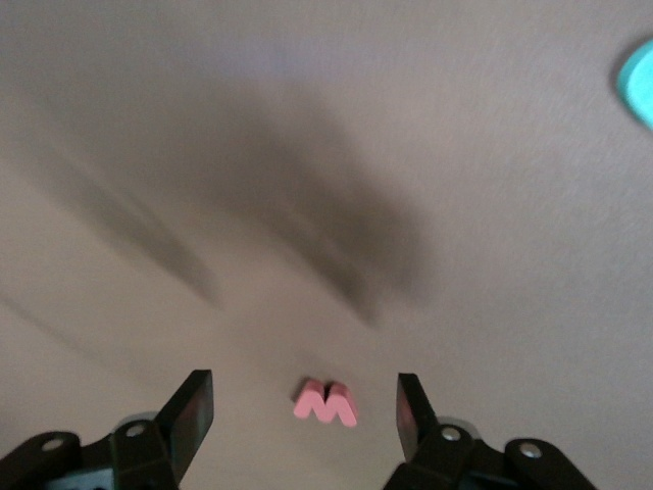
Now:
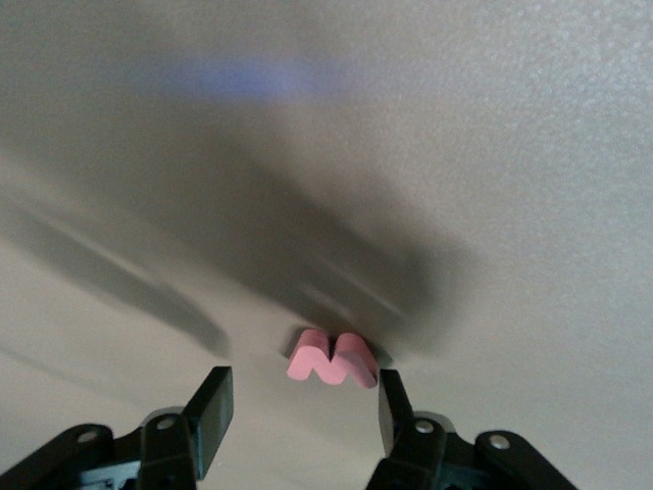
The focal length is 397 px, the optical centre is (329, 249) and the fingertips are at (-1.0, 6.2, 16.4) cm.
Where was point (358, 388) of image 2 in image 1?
[342, 426]
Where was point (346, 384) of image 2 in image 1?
[334, 423]
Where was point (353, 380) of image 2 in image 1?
[340, 419]
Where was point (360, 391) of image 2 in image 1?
[344, 429]
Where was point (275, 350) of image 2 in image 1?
[287, 396]
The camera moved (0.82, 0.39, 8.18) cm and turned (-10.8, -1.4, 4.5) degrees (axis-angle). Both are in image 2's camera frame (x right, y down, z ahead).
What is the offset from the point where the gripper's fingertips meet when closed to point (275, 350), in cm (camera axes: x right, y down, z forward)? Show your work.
In image 1: (287, 396)
Lens distortion: small
With the camera's turn undone = (287, 396) rotated by (10.8, 1.4, -4.5) degrees = (307, 318)
Shift in x = 307 - 275 = 32 px
Pixels from centre = 307 - 329 = -22 px
Depth = (focal length * move right - pixels from centre * move ahead) / shift = (397 * 0.82 - (-22) * 8.18) / 32 = (325.54 - (-179.96)) / 32 = 505.5 / 32 = 15.8 cm
Right of the camera = (x - centre x) * depth / focal length = (275 - 329) * 15.8 / 397 = -2.1 cm
Down from the camera = (y - centre y) * depth / focal length = (350 - 249) * 15.8 / 397 = 4.0 cm
From the fingertips = (right, down, depth) - fingertips = (-2.1, 4.0, 15.8) - (-1.0, 6.2, 16.4) = (-1.1, -2.2, -0.6) cm
Is that point where the fingertips would close? no
